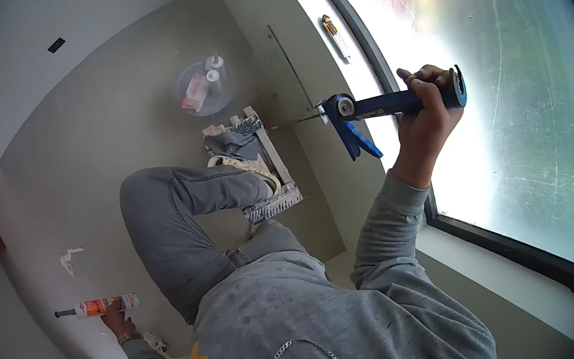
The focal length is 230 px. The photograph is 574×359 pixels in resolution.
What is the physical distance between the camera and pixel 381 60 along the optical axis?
600mm

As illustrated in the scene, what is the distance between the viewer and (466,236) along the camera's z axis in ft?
1.814

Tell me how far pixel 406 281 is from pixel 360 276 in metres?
0.109

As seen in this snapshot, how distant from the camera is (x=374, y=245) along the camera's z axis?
33.9 cm

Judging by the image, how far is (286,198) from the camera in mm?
945

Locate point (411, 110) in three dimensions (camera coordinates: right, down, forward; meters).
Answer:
(0.185, -0.101, 0.292)

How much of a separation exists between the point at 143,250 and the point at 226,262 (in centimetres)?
19.6

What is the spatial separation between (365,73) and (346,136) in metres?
0.329

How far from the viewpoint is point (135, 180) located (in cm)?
44.4

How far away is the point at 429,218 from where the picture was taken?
2.377ft

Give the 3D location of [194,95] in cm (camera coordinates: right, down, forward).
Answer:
(-40.4, -37.9, 91.5)

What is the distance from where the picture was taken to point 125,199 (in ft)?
1.426

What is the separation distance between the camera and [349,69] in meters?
0.620

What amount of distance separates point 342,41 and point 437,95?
505 mm

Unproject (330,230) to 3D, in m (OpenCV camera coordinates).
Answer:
(0.309, 0.355, 1.562)

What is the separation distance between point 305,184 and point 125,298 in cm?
126.7

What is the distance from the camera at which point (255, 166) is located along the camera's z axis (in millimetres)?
907

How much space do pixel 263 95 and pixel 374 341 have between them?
4.312ft
